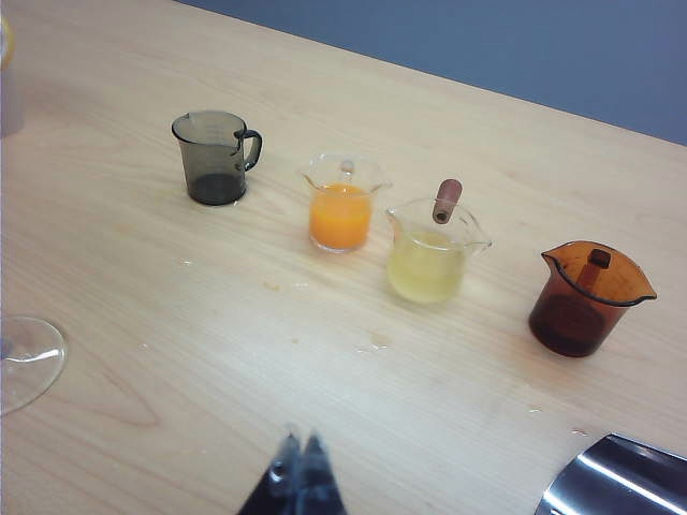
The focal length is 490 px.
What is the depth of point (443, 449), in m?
0.28
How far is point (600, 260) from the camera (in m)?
0.34
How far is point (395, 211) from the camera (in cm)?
38.0
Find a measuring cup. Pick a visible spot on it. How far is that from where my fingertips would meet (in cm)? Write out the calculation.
Where the fingertips would meet: at (304, 445), depth ≈ 9.6 cm
Measuring cup: at (595, 283), depth ≈ 33.0 cm
Forward = object depth − fingertip depth = 33.0 − 9.6 = 23.4 cm
Right of the fingertips ≈ 17.4 cm
Down from the fingertips ≈ -1.8 cm
Straight-line distance = √(forward² + right² + down²) = √(23.4² + 17.4² + (-1.8)²) = 29.2 cm
